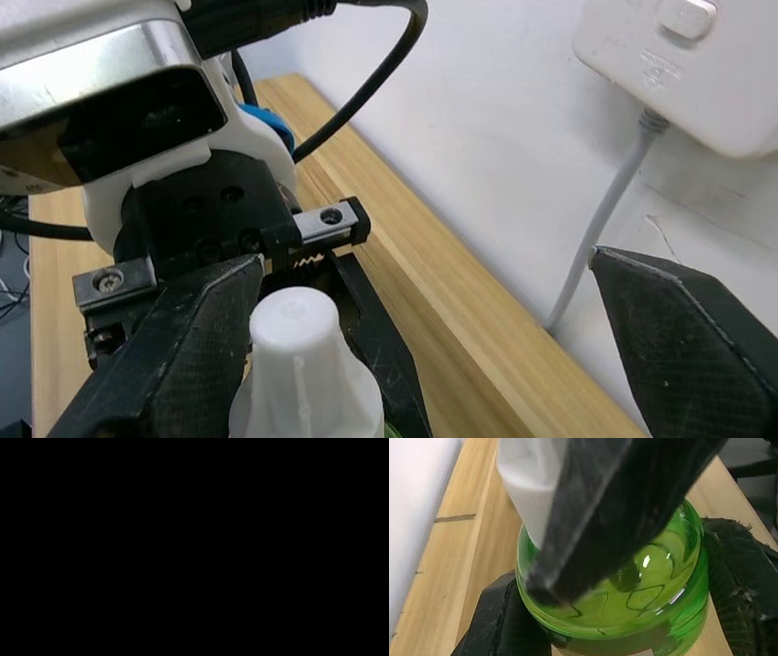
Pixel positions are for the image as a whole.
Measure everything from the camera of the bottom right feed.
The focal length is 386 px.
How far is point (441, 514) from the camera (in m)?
0.411
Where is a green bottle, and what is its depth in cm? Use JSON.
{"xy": [613, 590], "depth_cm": 7.4}
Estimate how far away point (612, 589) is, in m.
0.074
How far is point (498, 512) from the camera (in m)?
0.397
